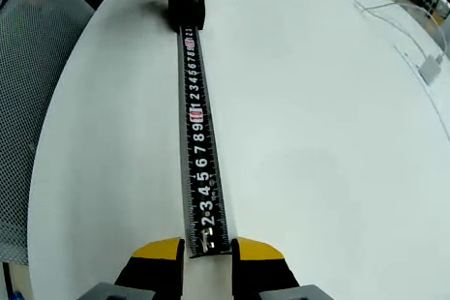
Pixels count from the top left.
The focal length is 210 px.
Input: Check whether the width of the black tape measure is under 10 mm.
A. Yes B. No
Output: B
Input: So how far away from us is the black tape measure in this picture?
A. 63 mm B. 127 mm
Output: B
